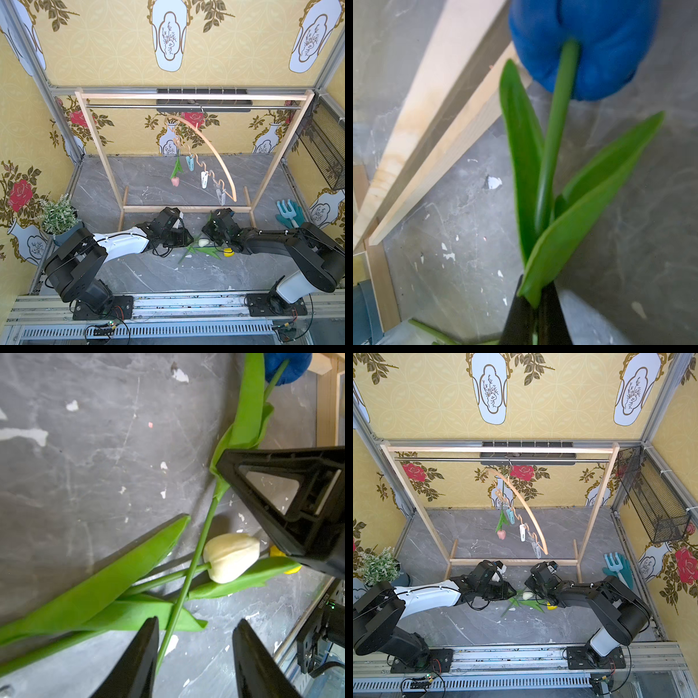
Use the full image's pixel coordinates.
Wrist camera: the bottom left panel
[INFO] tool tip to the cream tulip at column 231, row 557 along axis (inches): 2.2
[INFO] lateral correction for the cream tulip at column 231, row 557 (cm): right 2.9
